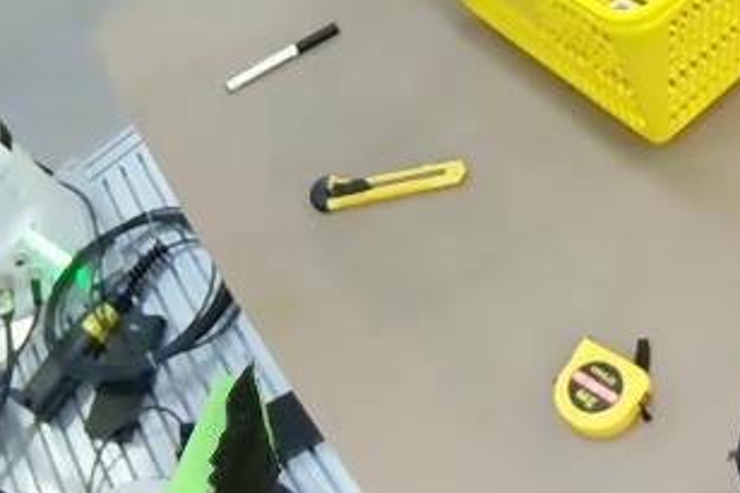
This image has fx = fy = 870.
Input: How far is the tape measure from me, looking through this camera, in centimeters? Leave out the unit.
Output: 57.5
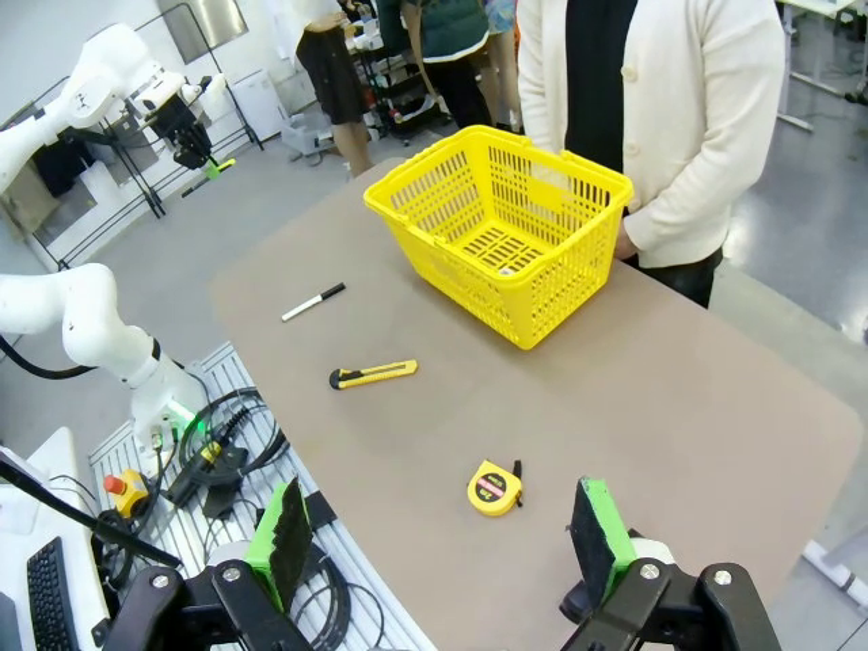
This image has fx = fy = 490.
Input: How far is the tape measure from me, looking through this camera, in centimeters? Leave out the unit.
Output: 57.5
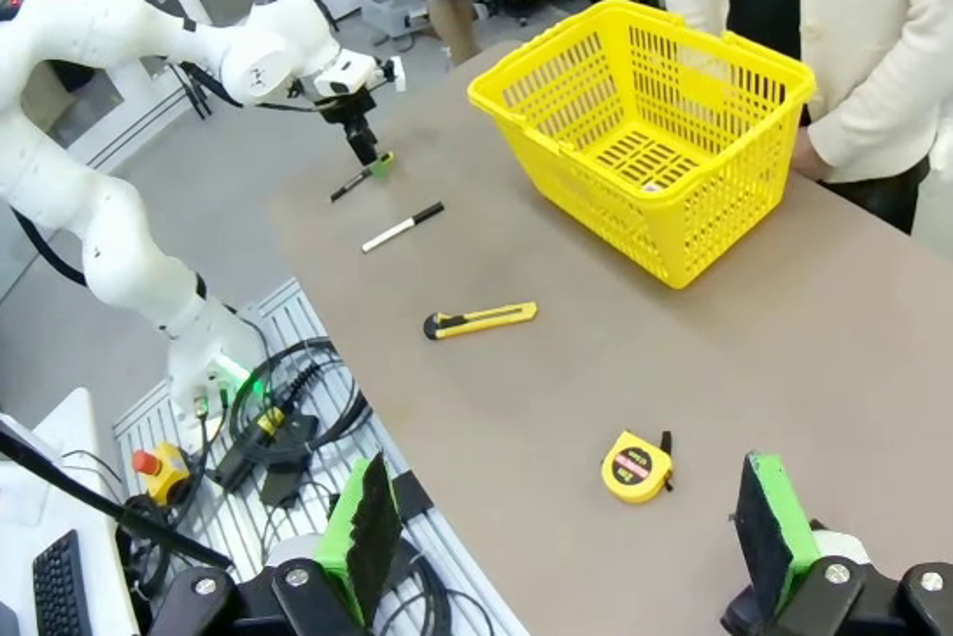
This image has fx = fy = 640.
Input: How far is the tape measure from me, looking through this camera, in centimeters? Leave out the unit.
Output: 57.3
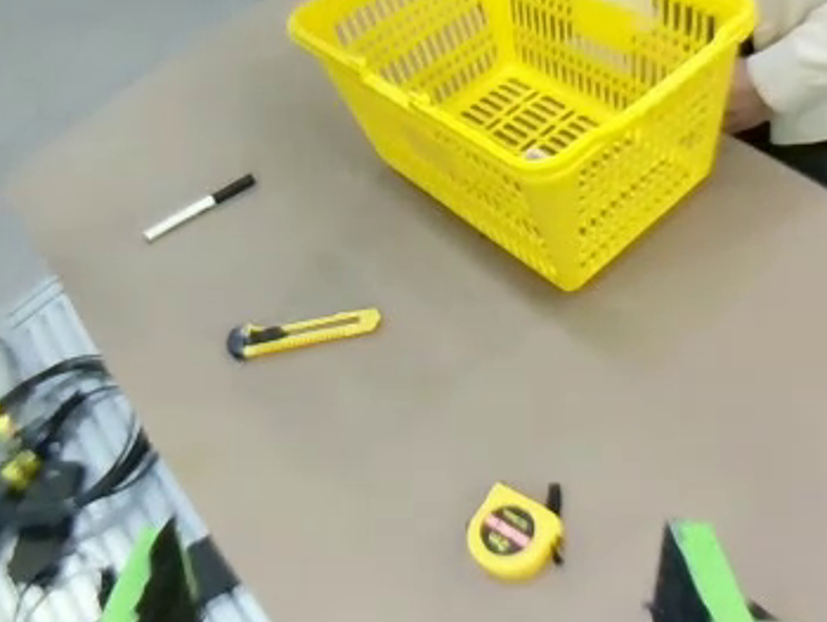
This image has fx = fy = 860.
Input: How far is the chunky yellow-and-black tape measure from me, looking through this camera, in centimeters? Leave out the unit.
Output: 57.4
